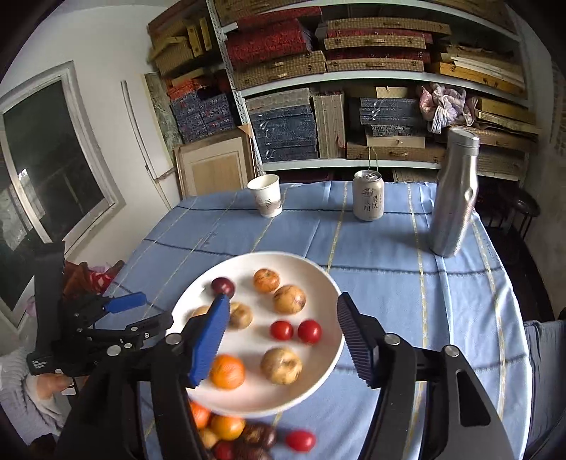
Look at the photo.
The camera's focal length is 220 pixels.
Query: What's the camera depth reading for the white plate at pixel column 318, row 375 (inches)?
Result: I'd estimate 7.9 in.
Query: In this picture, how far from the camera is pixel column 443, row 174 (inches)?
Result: It's 10.0 in away.
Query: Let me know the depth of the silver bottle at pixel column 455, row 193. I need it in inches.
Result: Approximately 9.6 in.
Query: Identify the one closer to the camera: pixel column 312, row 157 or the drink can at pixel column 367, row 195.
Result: The drink can at pixel column 367, row 195.
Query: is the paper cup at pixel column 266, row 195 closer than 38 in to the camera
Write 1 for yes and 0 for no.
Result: 1
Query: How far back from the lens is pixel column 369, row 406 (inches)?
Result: I'd estimate 7.1 in.
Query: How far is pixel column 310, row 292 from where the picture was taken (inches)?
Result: 12.2 in, roughly.
